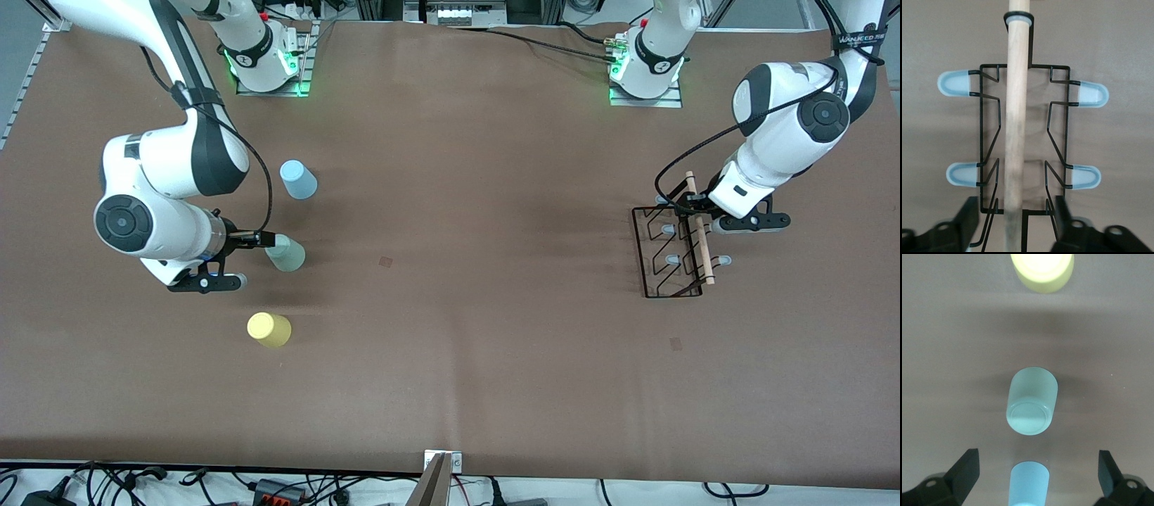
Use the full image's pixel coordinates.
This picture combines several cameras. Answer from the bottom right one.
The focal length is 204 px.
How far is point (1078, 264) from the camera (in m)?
0.257
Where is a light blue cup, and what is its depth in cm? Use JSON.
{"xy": [1027, 485], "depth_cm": 34.5}
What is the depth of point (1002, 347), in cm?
29.7
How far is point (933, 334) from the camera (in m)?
0.287
